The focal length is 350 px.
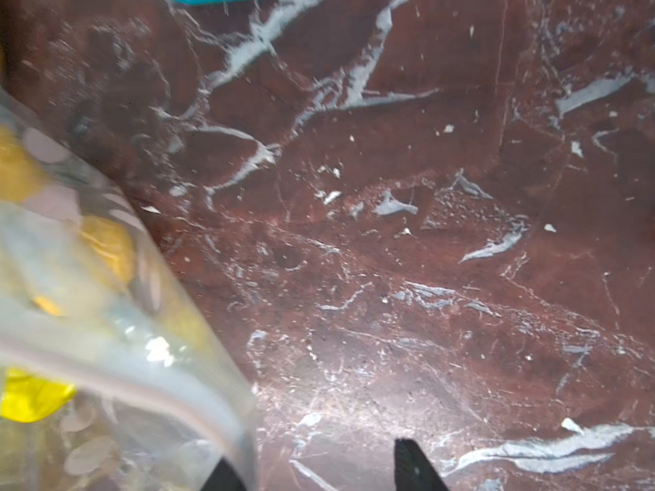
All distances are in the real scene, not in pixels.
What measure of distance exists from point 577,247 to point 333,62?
0.571ft

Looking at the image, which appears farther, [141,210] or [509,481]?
[141,210]

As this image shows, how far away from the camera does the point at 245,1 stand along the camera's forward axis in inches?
9.63

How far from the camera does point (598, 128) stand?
7.47 inches

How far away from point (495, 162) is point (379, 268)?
86 mm

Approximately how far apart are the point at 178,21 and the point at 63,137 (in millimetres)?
134

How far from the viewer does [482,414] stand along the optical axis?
8.15 inches

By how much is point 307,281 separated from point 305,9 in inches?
6.46

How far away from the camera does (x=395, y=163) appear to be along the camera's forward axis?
0.22 meters

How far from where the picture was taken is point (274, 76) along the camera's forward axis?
0.24 meters

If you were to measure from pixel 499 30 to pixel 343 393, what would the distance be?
22.0cm

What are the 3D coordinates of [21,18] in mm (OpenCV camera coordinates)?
(-263, -182, 304)

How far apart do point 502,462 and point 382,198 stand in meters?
0.16

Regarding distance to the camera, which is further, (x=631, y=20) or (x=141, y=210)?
(x=141, y=210)

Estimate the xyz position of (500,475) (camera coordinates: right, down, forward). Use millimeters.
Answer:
(101, 125, 204)

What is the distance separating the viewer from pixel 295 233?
9.36 inches

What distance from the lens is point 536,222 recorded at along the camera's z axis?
0.20 m

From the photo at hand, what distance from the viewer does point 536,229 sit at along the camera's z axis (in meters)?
0.20

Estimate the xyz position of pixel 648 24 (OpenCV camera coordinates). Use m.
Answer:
(0.160, -0.103, 0.183)

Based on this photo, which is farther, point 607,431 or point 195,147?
point 195,147

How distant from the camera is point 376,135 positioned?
0.22 metres
